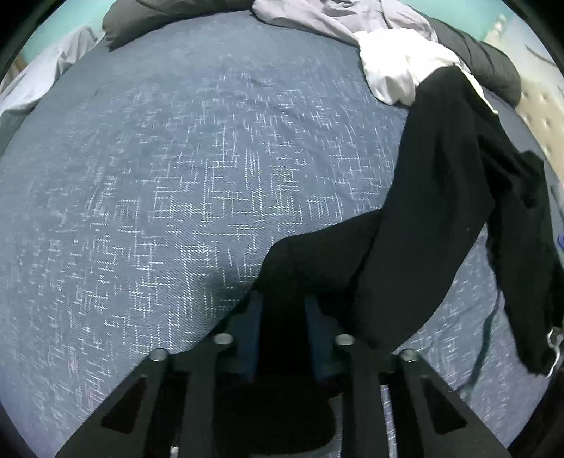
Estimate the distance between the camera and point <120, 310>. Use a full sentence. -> Judging by eye, point <120, 310> is 10.3 centimetres from the camera.
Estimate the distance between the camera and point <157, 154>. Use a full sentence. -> Judging by eye, point <157, 154> is 14.4 centimetres from the camera.
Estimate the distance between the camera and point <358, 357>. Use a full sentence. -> Judging by eye, point <358, 357> is 6.7 centimetres from the camera.
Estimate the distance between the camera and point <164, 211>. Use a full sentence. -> Judging by eye, point <164, 211> is 12.9 centimetres from the camera.
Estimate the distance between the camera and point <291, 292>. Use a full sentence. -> Judging by eye, point <291, 292> is 12.0 centimetres from the camera.
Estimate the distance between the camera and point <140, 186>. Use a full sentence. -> Judging by eye, point <140, 186> is 13.2 centimetres from the camera.
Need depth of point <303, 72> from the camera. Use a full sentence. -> The range from the camera to point <303, 72> is 21.2 centimetres.
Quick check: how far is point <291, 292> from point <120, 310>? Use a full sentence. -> The real-world distance between point <291, 292> and point <120, 310> is approximately 10.9 centimetres.
